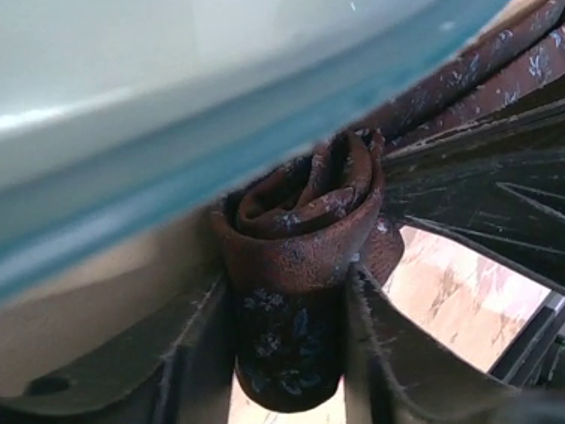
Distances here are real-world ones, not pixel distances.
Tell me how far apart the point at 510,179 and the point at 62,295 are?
11.2 centimetres

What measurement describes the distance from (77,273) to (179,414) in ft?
0.171

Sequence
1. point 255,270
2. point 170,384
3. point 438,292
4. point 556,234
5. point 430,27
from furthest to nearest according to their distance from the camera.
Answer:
1. point 438,292
2. point 430,27
3. point 556,234
4. point 255,270
5. point 170,384

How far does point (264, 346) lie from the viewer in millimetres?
129

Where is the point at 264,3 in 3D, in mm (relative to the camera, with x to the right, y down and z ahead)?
(-4, -50, 138)

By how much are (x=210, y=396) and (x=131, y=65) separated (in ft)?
0.210

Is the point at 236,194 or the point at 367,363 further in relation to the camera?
the point at 236,194

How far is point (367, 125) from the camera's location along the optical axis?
0.186 metres

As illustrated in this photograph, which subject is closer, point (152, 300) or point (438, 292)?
point (152, 300)

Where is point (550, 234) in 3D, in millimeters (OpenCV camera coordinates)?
(77, 6, 163)

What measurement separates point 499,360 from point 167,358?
1.331ft

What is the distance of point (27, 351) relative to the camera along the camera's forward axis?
0.118m

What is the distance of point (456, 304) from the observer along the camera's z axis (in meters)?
0.316

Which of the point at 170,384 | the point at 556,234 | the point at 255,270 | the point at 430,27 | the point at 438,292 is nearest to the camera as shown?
the point at 170,384

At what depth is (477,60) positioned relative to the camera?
228mm

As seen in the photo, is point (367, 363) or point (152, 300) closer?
point (367, 363)

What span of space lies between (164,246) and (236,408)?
6.8cm

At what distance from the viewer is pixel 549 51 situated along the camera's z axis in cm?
28.5

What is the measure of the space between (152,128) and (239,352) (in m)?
0.053

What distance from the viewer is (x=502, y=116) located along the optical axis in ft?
0.509

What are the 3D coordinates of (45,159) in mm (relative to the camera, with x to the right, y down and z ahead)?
(-43, -10, 108)

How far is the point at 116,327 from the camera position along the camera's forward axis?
13.4 centimetres

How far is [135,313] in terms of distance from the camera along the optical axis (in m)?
0.137
